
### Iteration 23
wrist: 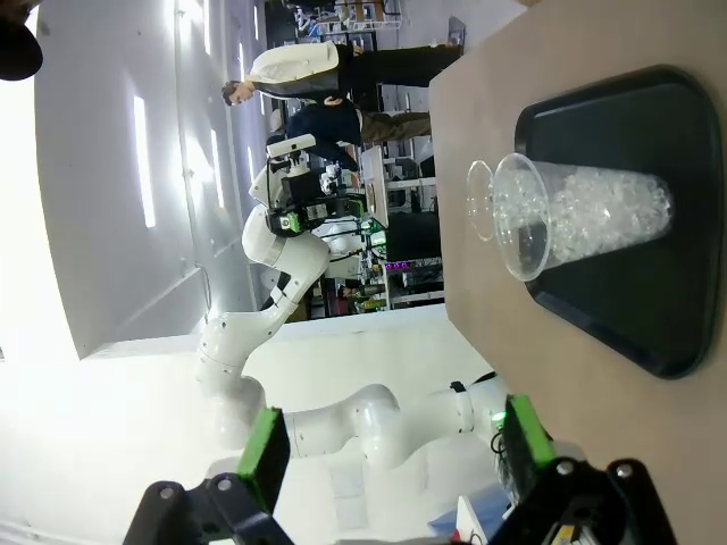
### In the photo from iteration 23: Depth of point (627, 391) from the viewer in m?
0.39m

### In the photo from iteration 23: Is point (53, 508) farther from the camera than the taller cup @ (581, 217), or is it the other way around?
point (53, 508)


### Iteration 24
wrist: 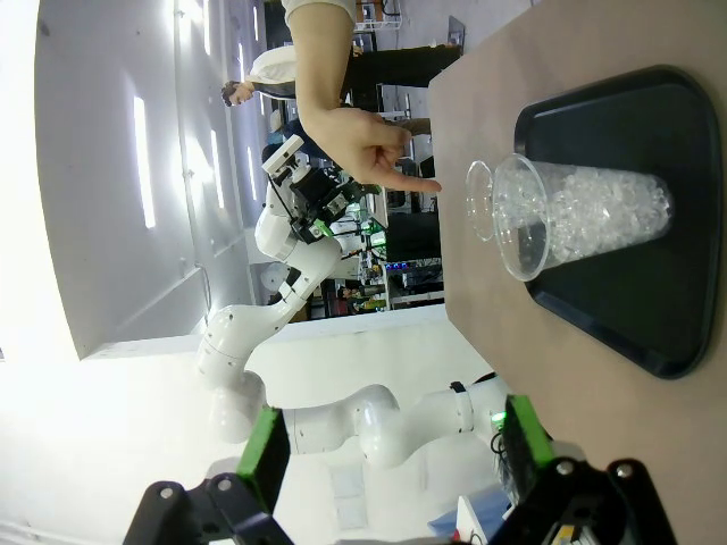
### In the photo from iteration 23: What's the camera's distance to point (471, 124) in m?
0.80m


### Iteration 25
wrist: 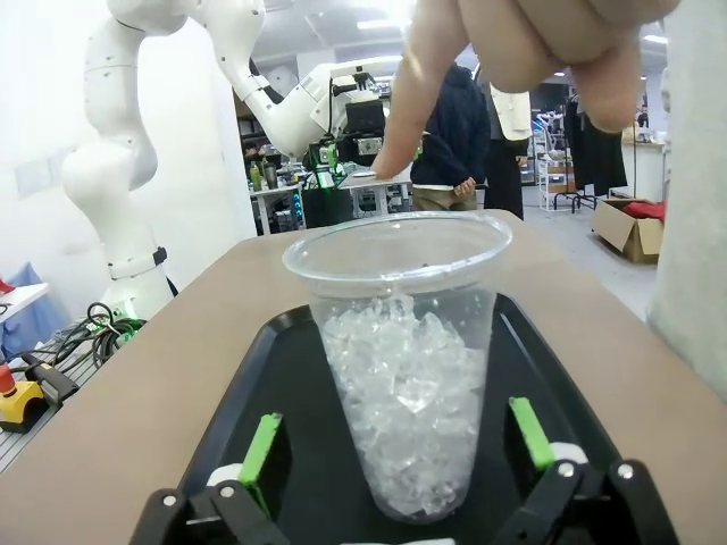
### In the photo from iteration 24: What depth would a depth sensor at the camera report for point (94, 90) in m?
2.05m

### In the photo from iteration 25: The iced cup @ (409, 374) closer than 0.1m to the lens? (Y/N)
N

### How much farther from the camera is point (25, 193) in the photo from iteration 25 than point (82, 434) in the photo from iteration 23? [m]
0.49m

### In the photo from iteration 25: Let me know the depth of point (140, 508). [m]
0.21m

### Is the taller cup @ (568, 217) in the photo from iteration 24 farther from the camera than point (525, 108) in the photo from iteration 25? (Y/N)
N

